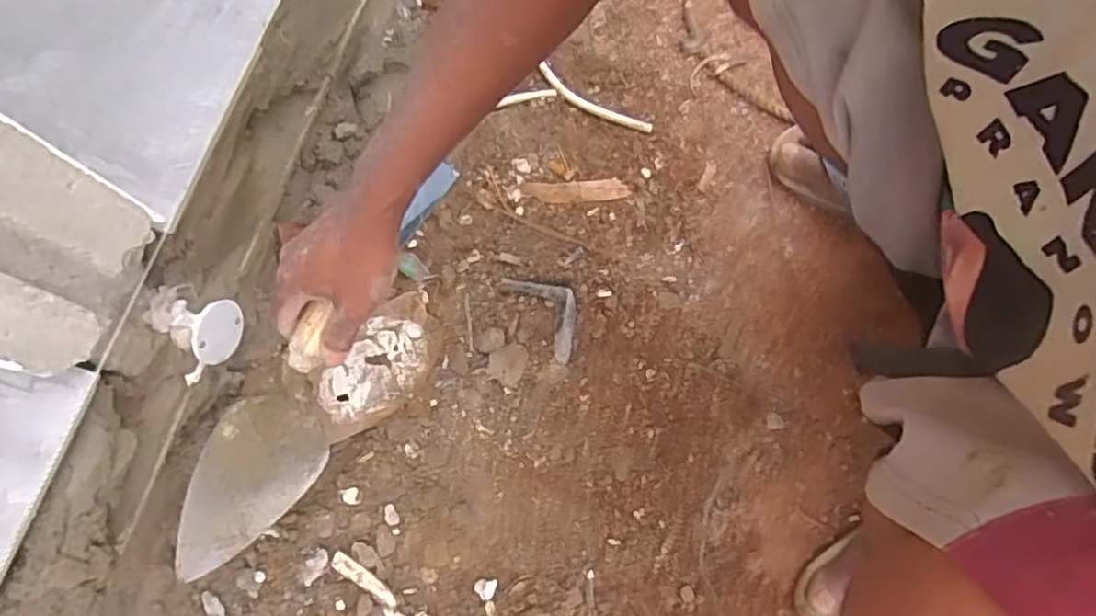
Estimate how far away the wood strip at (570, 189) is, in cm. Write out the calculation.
Edges: (526, 194), (629, 189)
True size ≈ 11.4 cm
Size in pixels = √((629 - 526)² + (194 - 189)²) = 103 px
Focal length ≈ 680 px
Distance = focal length · true size / size in pixels = 680 · 11.4 / 103 = 75.3 cm
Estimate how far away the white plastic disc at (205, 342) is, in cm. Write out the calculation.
Edges: (183, 313), (198, 382)
True size ≈ 6.6 cm
Size in pixels = √((198 - 183)² + (382 - 313)²) = 71 px
Distance = focal length · true size / size in pixels = 680 · 6.6 / 71 = 63.2 cm
